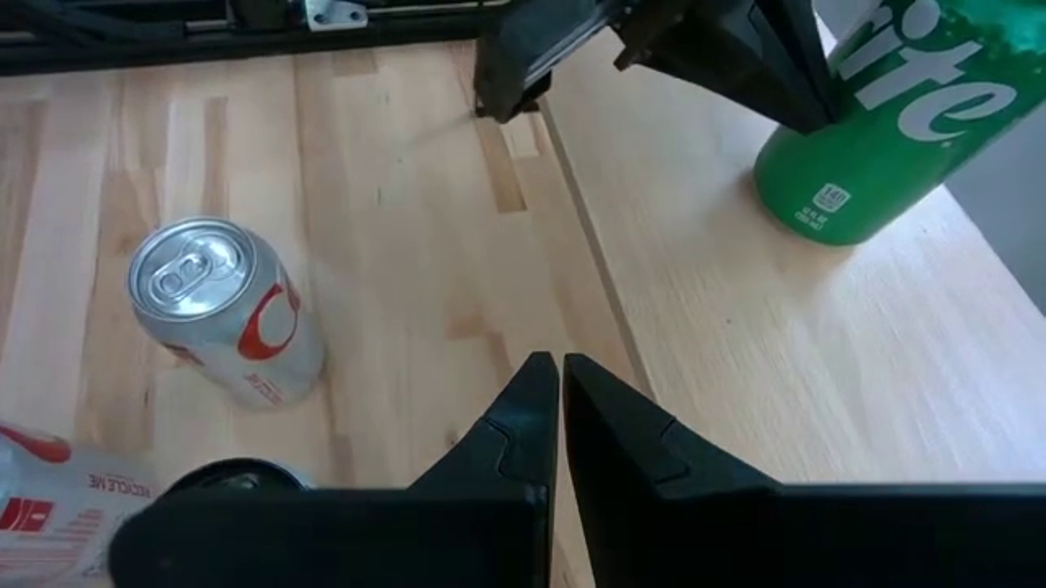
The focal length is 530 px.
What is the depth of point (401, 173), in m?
0.421
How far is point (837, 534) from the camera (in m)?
0.035
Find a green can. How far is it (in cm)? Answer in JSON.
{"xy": [938, 79], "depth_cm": 17.4}
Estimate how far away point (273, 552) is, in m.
0.036
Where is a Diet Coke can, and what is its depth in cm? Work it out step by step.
Position in the image: (219, 311)
Edge pixels: (191, 363), (274, 252)
Apparent span = sqrt((274 - 191)^2 + (363 - 252)^2) = 139 px
True span ≈ 6.3 cm
Depth = focal length * true span / apparent span = 530 * 6.3 / 139 = 24.0 cm
